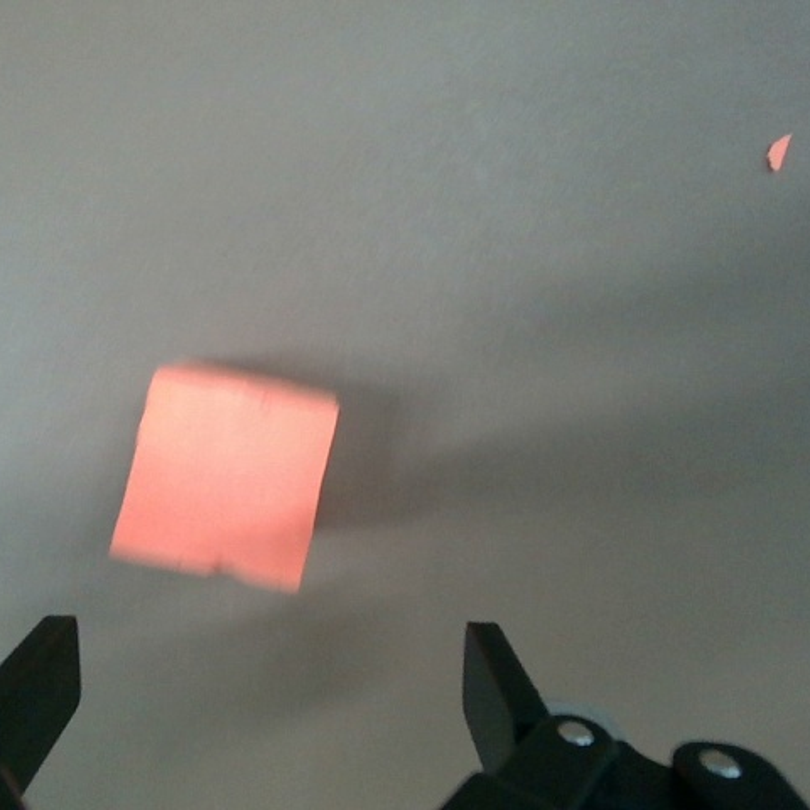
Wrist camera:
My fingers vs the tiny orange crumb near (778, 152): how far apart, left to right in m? Right by 0.189 m.
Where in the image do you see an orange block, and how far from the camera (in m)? (223, 476), 0.204 m
